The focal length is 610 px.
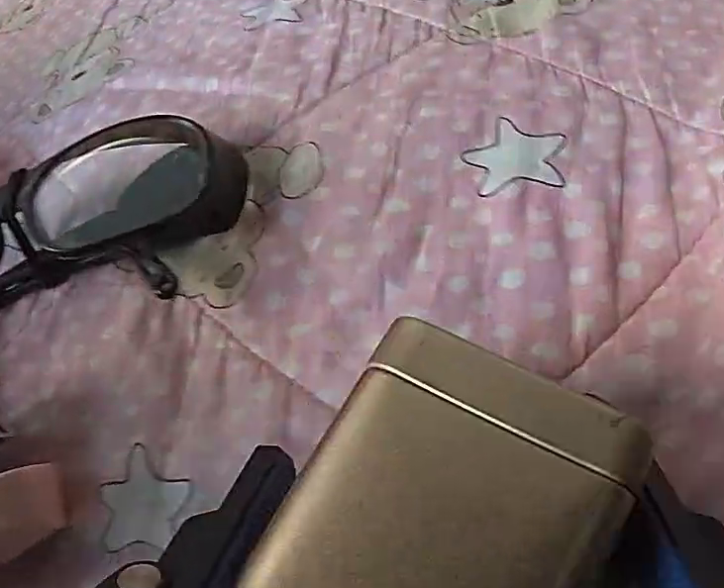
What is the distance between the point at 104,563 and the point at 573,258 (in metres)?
0.139

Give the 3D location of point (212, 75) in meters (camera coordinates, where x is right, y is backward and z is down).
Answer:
(-0.057, -0.210, -0.079)

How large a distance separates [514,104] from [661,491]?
120mm

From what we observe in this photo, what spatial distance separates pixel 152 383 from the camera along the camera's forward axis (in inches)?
5.99

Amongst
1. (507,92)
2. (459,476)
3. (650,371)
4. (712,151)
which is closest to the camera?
(459,476)

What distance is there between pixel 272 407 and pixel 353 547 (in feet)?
0.209

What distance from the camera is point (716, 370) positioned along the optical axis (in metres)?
0.111

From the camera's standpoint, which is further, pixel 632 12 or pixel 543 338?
pixel 632 12

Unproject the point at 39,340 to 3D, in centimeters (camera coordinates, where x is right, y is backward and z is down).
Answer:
(-10.1, -17.0, 1.4)

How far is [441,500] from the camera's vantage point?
0.270 feet

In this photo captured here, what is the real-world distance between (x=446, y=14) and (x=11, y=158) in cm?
18.3

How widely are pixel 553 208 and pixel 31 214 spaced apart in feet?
0.499

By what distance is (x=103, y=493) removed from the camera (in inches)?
5.52

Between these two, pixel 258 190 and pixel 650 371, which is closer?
pixel 650 371

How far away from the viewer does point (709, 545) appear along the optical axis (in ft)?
0.254

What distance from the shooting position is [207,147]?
171 mm

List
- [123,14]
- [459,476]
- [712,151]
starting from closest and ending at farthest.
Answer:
1. [459,476]
2. [712,151]
3. [123,14]

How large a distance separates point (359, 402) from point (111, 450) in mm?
89

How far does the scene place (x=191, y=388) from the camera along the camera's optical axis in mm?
149

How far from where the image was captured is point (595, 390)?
125mm

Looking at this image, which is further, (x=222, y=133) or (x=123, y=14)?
(x=123, y=14)

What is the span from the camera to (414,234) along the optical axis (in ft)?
0.512

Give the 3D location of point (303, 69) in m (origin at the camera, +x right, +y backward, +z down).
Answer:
(-0.022, -0.200, -0.077)
